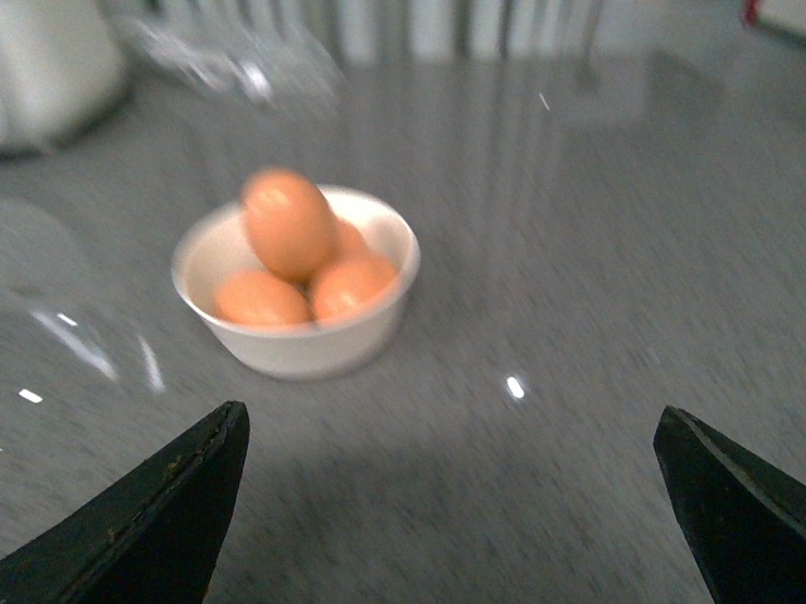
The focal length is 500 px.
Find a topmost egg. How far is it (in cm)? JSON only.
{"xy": [290, 220], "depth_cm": 22.7}
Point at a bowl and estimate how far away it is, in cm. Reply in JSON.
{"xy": [214, 251], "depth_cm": 26.6}
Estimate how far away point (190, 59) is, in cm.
57.4
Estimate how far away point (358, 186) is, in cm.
39.8
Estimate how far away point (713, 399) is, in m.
0.242
